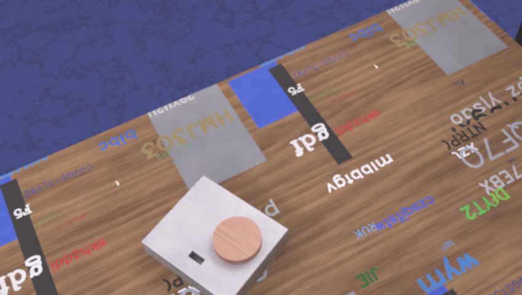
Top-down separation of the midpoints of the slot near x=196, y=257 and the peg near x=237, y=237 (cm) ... 3
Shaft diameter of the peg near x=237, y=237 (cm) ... 4
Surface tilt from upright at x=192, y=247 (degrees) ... 89
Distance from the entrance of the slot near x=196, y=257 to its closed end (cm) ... 1
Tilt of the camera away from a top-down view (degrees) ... 35
